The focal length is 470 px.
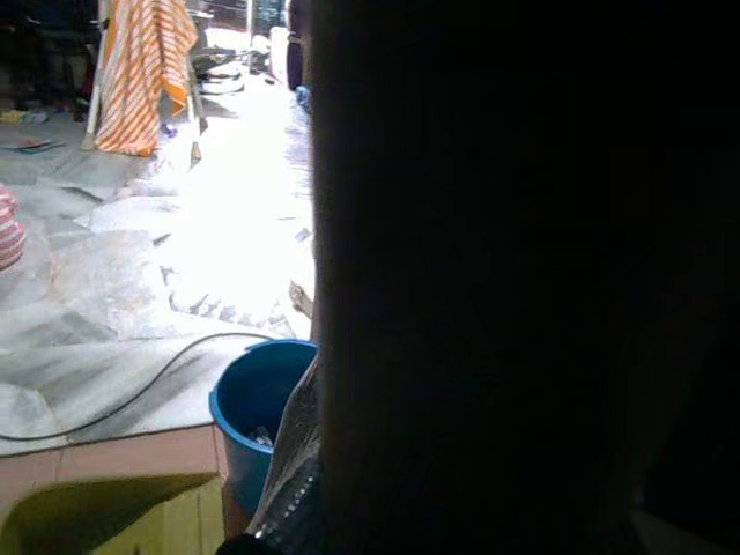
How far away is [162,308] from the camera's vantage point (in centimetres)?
135.7

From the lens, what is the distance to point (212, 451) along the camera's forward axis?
0.995m

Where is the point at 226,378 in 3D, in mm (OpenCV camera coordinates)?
(-256, 193, 844)

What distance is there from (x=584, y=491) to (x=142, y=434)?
1.116m

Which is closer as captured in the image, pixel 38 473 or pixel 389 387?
pixel 389 387

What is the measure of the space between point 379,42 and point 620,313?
1.69 inches

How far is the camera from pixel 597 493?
0.067 m

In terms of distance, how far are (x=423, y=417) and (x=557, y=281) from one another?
0.026m

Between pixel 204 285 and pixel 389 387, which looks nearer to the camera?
pixel 389 387

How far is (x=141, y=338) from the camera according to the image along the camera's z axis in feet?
4.083

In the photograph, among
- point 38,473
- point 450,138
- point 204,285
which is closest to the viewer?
point 450,138

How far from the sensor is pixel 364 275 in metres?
0.064

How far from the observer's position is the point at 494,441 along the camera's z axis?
6.5 cm

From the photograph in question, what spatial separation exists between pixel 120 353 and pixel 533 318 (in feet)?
4.320

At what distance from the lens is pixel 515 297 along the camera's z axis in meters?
0.061

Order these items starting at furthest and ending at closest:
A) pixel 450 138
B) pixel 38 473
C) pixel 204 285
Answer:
1. pixel 204 285
2. pixel 38 473
3. pixel 450 138

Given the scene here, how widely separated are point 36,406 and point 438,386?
4.052 feet

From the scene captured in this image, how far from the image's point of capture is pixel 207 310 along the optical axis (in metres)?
1.382

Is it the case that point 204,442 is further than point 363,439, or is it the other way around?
point 204,442

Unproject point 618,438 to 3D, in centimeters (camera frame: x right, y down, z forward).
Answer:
(3.4, 2.3, 6.4)

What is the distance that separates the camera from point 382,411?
69 millimetres

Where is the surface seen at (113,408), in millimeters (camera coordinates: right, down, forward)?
(-566, 307, 1047)

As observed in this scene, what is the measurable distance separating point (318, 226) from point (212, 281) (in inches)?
59.74
